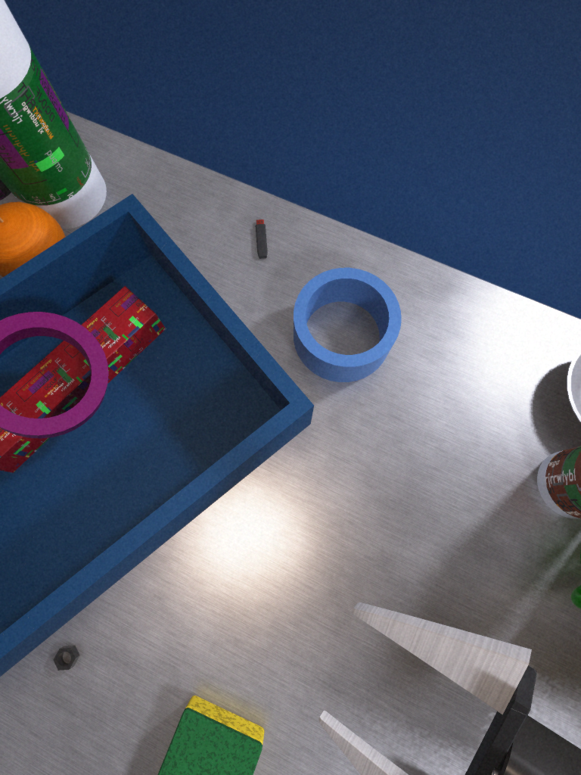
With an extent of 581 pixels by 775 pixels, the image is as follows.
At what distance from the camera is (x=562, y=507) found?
402mm

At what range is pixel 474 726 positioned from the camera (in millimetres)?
374

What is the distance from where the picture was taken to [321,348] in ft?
1.36

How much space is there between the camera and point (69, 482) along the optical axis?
1.399 feet

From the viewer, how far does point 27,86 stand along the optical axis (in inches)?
14.48

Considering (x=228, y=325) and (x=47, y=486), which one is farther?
(x=47, y=486)

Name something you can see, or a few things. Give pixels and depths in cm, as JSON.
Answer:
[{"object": "nut", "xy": [60, 661], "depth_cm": 38.5}]

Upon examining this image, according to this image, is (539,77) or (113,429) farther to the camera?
(539,77)

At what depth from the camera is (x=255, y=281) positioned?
48.5 cm

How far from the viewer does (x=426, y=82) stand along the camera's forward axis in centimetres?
176.4

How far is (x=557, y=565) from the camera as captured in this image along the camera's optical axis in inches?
16.05

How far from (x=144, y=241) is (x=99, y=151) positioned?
6.16 inches

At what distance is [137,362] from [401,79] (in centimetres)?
183.8

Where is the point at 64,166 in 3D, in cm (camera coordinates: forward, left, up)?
(43.9, 21.4, 20.9)

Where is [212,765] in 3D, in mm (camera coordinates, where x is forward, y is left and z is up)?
(341, 58, -278)

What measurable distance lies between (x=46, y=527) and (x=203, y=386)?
0.19m

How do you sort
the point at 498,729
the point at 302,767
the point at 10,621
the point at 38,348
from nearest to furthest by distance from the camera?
the point at 498,729, the point at 302,767, the point at 10,621, the point at 38,348

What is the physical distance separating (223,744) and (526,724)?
0.809 ft
